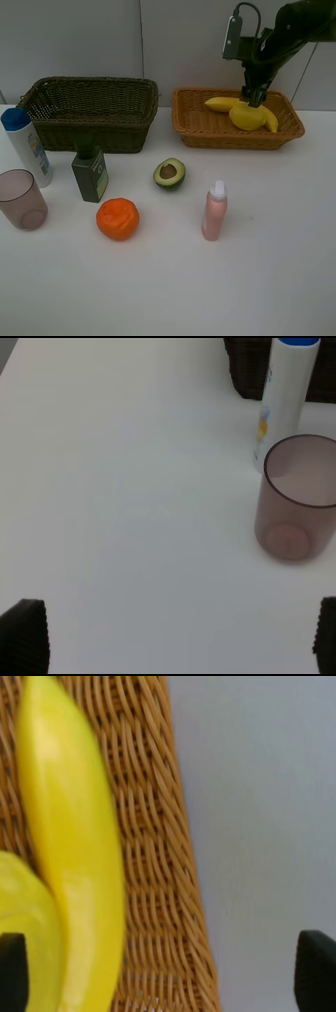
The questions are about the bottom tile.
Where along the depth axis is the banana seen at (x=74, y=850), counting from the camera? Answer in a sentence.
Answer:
Judging by eye, the banana seen at (x=74, y=850) is 6.3 inches from the camera.
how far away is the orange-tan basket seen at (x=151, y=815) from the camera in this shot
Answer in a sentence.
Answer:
In this image, the depth of the orange-tan basket seen at (x=151, y=815) is roughly 7.2 inches.
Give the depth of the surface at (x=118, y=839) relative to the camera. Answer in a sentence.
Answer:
In camera coordinates, the surface at (x=118, y=839) has a depth of 7.1 inches.
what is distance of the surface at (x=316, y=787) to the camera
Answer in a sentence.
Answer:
Judging by eye, the surface at (x=316, y=787) is 6.4 inches from the camera.
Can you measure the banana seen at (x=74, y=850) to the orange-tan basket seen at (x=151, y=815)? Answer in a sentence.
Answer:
The distance from the banana seen at (x=74, y=850) to the orange-tan basket seen at (x=151, y=815) is 1.5 inches.
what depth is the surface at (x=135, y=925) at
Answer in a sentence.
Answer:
The picture puts the surface at (x=135, y=925) at a depth of 8.2 inches.
